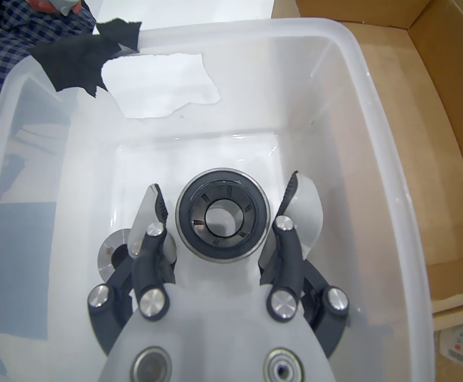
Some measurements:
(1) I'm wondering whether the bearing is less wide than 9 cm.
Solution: yes
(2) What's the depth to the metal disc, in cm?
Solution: approximately 10.7 cm
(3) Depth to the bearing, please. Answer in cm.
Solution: approximately 9.3 cm
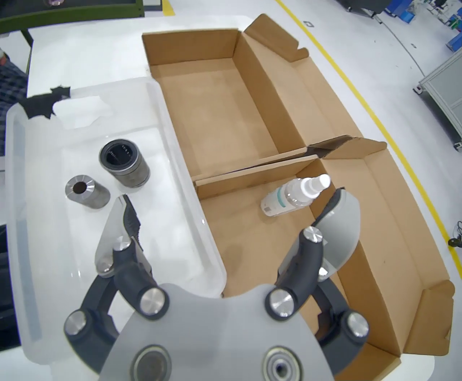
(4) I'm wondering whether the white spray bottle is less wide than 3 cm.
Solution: no
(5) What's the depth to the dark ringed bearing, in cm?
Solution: approximately 22.5 cm
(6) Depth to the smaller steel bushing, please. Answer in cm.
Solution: approximately 22.6 cm
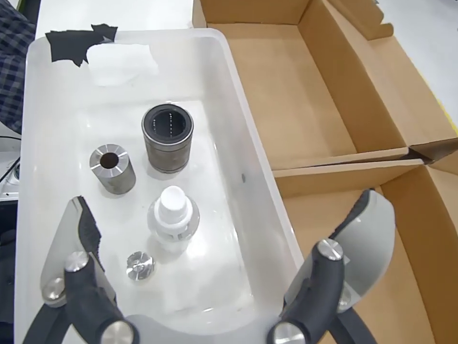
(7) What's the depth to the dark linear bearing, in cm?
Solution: approximately 22.3 cm
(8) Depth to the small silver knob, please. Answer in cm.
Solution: approximately 20.2 cm
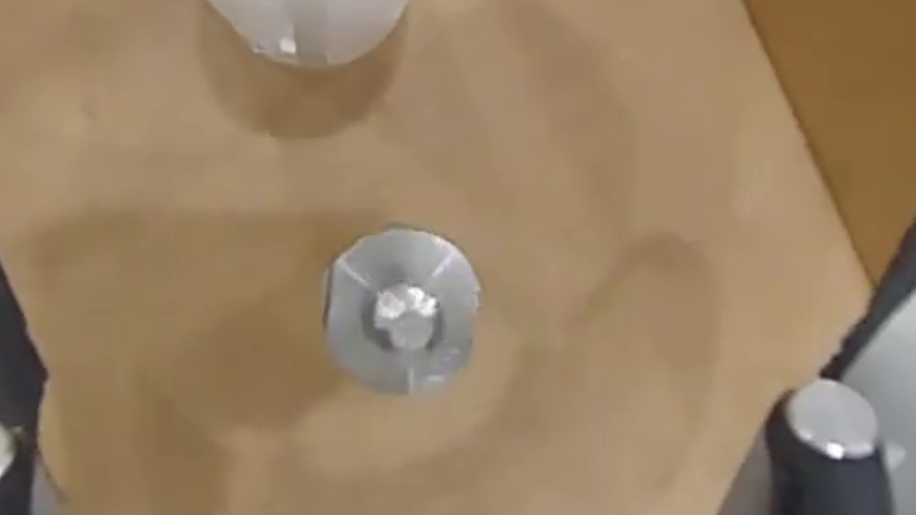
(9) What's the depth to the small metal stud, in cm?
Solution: approximately 17.7 cm
